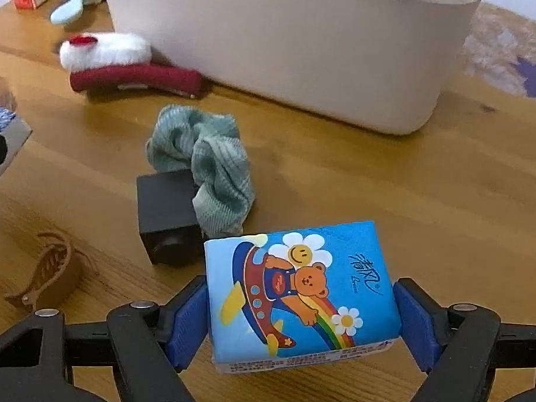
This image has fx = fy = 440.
physical length of the small black box at (169,230) = 0.051 metres
range to the small black box at (169,230) = 0.211 metres
